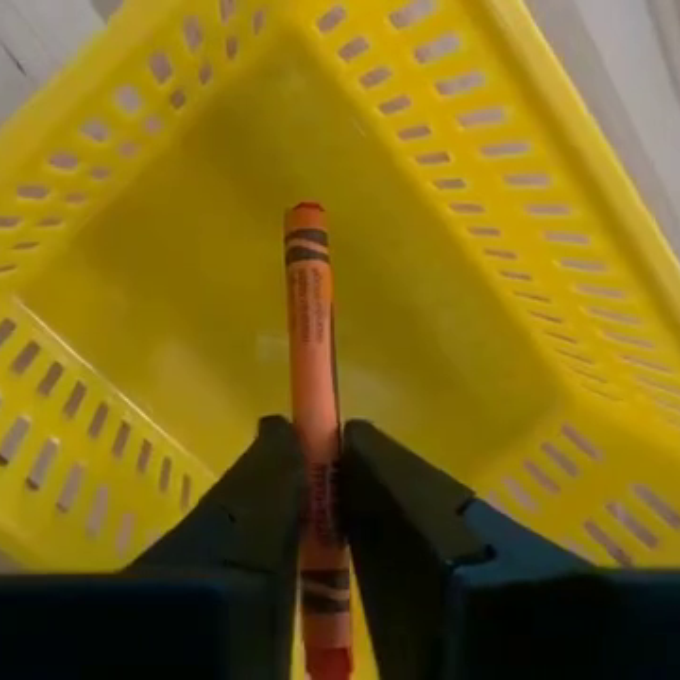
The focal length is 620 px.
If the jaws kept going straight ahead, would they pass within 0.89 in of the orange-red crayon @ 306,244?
no

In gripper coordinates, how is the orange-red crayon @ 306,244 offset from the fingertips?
0.2 in left, 1.3 in up, 0.3 in forward

